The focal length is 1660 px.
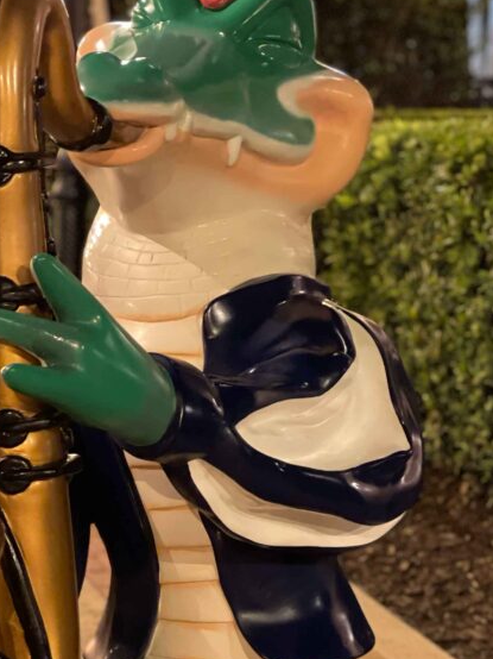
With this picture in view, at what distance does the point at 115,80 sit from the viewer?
2426 mm

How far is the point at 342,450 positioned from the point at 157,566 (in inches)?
13.6

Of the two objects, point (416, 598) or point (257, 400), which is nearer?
point (257, 400)

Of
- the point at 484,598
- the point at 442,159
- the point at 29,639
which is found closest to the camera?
the point at 29,639

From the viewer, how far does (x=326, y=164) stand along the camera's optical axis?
8.33 ft

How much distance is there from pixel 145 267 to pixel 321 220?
19.1ft

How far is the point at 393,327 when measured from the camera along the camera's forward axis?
7497 mm

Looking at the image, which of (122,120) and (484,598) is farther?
(484,598)

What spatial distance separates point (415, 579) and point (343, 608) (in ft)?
11.9

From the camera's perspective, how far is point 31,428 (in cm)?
233

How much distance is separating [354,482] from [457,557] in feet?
13.2

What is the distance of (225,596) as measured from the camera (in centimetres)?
246

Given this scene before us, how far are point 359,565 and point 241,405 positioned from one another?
4072 millimetres

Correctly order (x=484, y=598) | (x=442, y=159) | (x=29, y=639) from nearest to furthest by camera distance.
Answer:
(x=29, y=639) → (x=484, y=598) → (x=442, y=159)

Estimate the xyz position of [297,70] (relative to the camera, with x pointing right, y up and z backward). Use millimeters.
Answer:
(76, 386, -2513)

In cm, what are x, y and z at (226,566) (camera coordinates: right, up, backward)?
(-3, -35, -246)

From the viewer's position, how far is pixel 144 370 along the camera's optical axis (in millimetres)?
2217

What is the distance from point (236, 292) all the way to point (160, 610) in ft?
1.63

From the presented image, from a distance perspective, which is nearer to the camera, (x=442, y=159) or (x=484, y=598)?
(x=484, y=598)

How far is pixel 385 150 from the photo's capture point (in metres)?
7.39

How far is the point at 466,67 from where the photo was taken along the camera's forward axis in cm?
1727

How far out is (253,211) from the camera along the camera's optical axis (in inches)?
100.0

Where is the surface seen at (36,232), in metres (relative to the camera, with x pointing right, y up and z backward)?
(-0.30, 0.14, -2.36)
